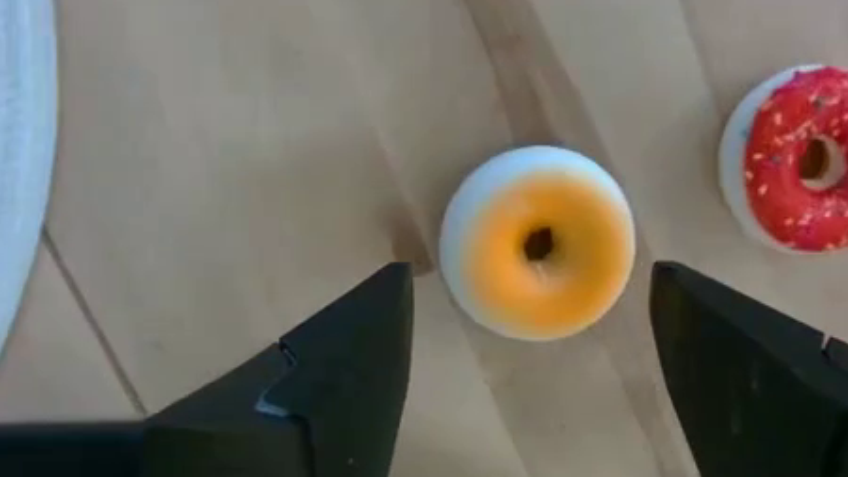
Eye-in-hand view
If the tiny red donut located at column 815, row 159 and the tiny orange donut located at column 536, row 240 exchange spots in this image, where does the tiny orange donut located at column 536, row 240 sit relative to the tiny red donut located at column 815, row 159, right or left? right
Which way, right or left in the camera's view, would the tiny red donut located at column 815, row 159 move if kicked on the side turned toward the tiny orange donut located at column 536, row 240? right
